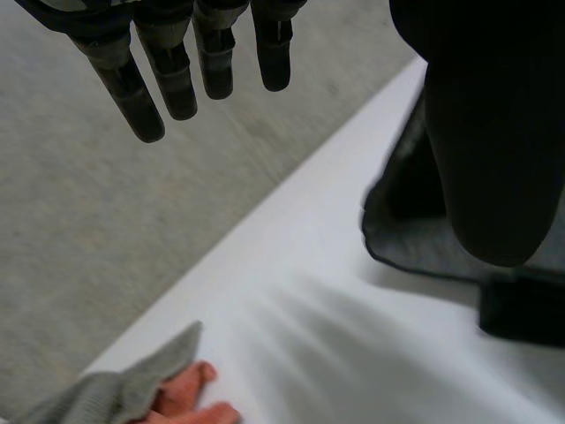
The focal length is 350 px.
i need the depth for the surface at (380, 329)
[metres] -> 0.241 m
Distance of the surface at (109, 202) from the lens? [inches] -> 21.5 in
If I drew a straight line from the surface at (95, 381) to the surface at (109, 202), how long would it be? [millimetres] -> 329 mm
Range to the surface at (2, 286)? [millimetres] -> 496 mm
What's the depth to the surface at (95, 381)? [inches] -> 11.2 in
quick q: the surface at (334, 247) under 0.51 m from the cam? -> yes
